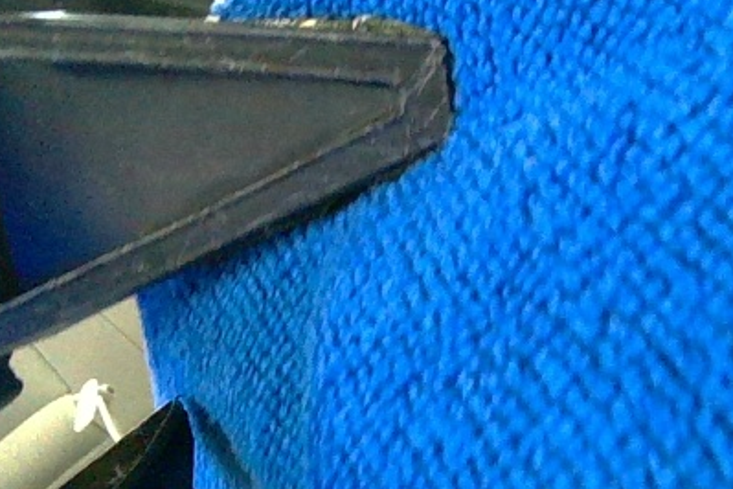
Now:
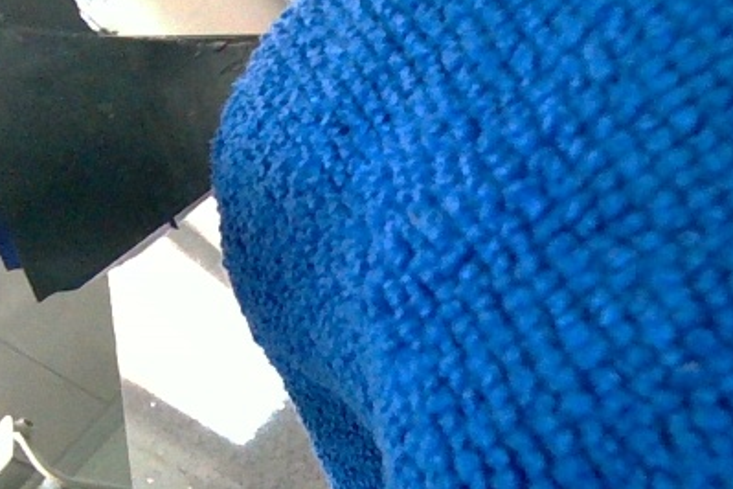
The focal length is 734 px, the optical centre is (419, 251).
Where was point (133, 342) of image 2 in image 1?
hidden
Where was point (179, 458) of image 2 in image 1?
hidden
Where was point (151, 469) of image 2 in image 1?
hidden
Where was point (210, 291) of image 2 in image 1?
hidden
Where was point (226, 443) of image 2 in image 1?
hidden
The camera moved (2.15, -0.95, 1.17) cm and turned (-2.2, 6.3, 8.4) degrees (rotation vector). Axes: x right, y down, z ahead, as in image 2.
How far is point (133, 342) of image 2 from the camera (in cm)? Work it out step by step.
Same point in image 1: hidden, so can't triangulate
Estimated depth ~ 99.0 cm
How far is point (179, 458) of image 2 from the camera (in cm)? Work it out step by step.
Same point in image 1: hidden, so can't triangulate
Estimated depth ~ 71.2 cm
